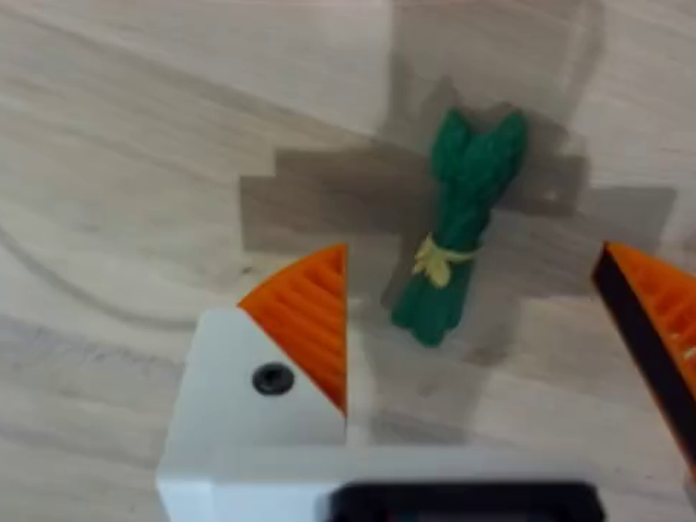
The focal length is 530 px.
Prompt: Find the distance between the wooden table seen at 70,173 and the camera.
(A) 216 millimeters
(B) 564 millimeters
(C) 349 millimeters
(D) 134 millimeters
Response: (A)

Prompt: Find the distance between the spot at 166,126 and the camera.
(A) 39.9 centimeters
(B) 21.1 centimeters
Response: (B)

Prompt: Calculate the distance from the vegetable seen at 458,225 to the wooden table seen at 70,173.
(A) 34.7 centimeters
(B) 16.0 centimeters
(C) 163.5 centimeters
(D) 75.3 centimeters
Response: (B)

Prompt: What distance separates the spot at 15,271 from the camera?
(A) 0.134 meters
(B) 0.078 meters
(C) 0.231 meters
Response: (C)

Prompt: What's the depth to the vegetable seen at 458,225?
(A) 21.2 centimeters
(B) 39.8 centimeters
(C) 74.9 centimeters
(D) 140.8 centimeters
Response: (A)

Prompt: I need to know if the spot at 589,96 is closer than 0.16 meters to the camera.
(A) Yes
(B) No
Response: (B)

